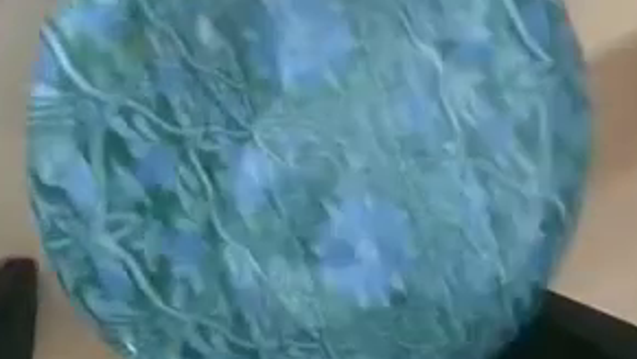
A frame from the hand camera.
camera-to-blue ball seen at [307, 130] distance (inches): 2.9
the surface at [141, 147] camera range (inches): 2.8
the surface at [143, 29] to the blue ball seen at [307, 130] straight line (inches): 0.8
